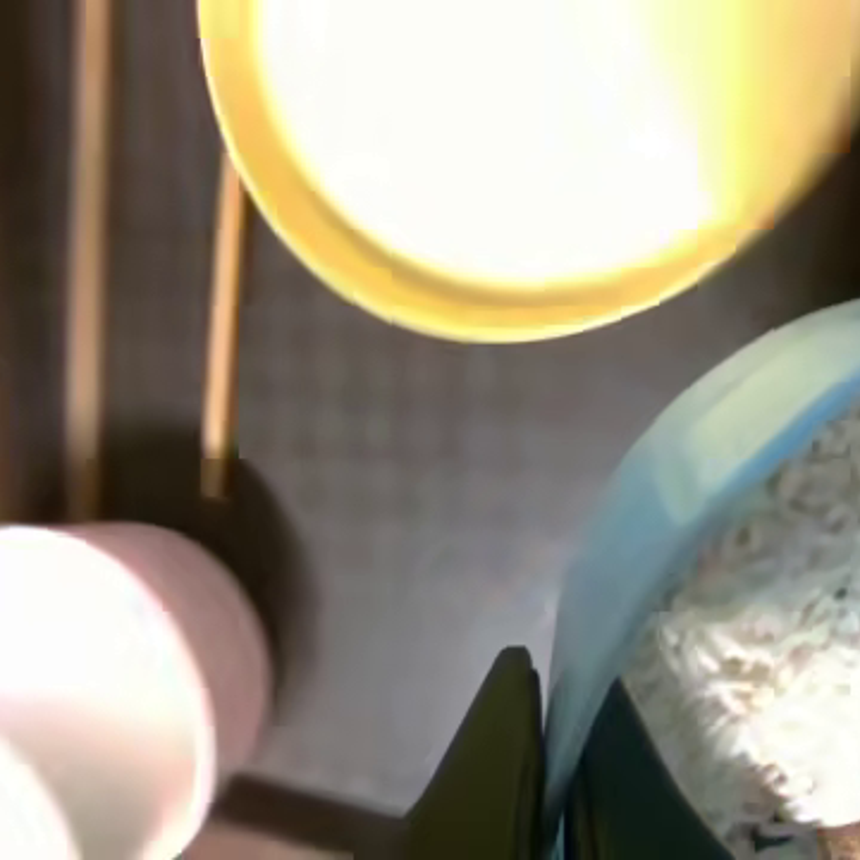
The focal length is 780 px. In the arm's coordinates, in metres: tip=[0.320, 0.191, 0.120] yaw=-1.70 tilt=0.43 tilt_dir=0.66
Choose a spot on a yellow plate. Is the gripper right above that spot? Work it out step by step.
Yellow plate: pixel (514, 158)
Where the gripper would land: (683, 494)
Error right in the picture ≈ -0.048 m
Error up in the picture ≈ 0.093 m
Picture right, in the arm's axes = (cos(yaw), sin(yaw)) = (cos(-1.70), sin(-1.70)) = (-0.129, -0.992)
Picture up, in the arm's axes = (-sin(yaw), cos(yaw)) = (0.992, -0.129)
Move = error right · picture right + error up · picture up = -0.048 · (-0.129, -0.992) + 0.093 · (0.992, -0.129) = (0.098, 0.036) m
Target = tip + move = (0.320, 0.191) + (0.098, 0.036) = (0.418, 0.227) m
Distance to move = √(0.098² + 0.036²) = 0.104 m
Lined up (within 0.02 m)? 0.104 ≥ 0.02, so no
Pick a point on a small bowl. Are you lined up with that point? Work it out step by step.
Small bowl: pixel (84, 646)
Where the gripper would land: (683, 494)
Error right in the picture ≈ -0.173 m
Error up in the picture ≈ -0.051 m
Picture right, in the arm's axes = (cos(yaw), sin(yaw)) = (cos(-1.70), sin(-1.70)) = (-0.129, -0.992)
Picture up, in the arm's axes = (-sin(yaw), cos(yaw)) = (0.992, -0.129)
Move = error right · picture right + error up · picture up = -0.173 · (-0.129, -0.992) + (-0.051) · (0.992, -0.129) = (-0.028, 0.178) m
Target = tip + move = (0.320, 0.191) + (-0.028, 0.178) = (0.292, 0.369) m
Distance to move = √((-0.028)² + 0.178²) = 0.180 m
Lined up (within 0.02 m)? 0.180 ≥ 0.02, so no
